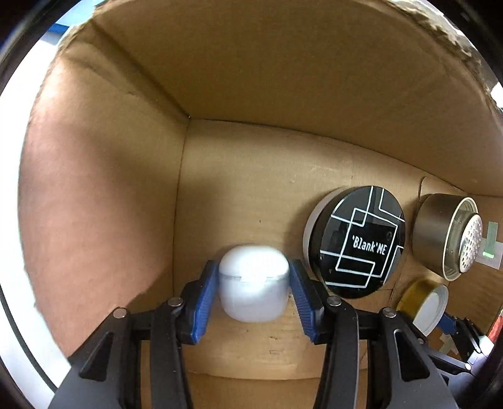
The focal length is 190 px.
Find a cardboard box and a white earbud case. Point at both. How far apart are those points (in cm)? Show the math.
Cardboard box: at (283, 79), depth ≈ 6.0 cm
White earbud case: at (254, 283), depth ≈ 10.6 cm
Offset in the image plane ≈ 9.2 cm
Depth offset = 10.6 - 6.0 = 4.6 cm
Distance = √(offset in the image plane² + depth offset²) = √(9.2² + 4.6²) = 10.3 cm
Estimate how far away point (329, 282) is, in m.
0.101
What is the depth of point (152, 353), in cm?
4.2
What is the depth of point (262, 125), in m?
0.118
